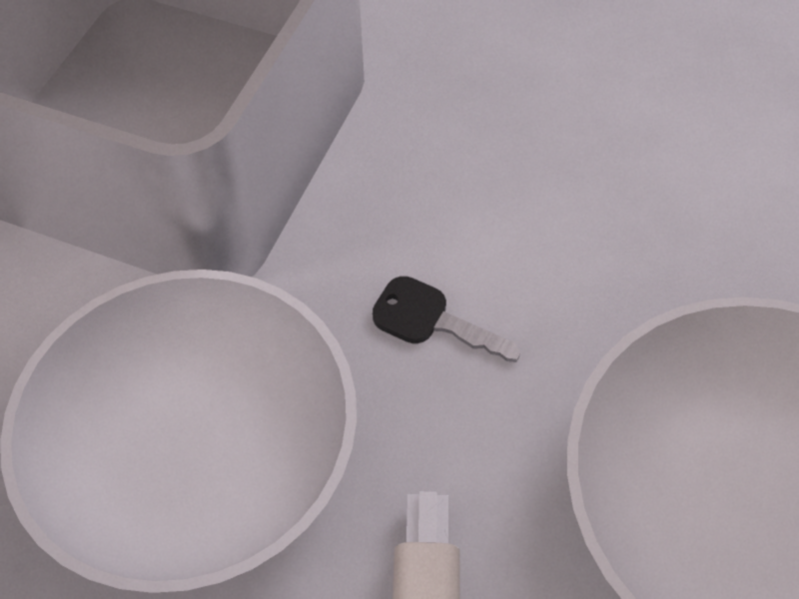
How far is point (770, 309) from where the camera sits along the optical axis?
306mm

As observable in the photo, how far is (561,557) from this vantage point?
0.954 feet

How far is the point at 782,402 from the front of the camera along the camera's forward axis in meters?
0.310

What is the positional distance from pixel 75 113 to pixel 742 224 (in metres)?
0.242

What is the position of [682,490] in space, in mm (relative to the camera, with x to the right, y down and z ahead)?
(82, 55, 297)

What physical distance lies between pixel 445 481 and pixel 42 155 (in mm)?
155

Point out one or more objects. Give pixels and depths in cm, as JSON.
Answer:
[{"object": "bowl", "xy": [178, 430], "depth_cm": 30.9}]

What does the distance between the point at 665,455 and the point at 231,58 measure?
218mm

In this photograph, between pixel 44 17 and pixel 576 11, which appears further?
pixel 576 11

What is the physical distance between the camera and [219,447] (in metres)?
0.306

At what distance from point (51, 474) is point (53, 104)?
0.504 ft

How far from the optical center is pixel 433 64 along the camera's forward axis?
1.293 ft

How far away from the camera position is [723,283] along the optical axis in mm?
339

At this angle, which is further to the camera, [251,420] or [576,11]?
[576,11]

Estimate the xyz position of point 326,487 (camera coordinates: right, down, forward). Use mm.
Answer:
(-20, 51, 277)

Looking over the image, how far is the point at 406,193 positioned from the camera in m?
0.361

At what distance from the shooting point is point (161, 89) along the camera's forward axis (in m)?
0.385

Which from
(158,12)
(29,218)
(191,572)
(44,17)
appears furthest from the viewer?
(158,12)
